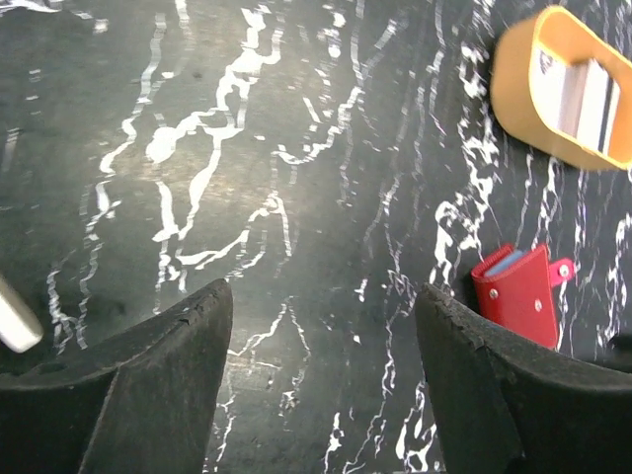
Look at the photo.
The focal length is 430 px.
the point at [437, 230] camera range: 33.7 centimetres.
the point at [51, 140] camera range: 20.9 centimetres.
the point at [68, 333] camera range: 21.5 centimetres.
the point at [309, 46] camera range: 27.7 centimetres.
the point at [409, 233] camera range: 32.3 centimetres.
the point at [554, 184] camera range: 41.4 centimetres.
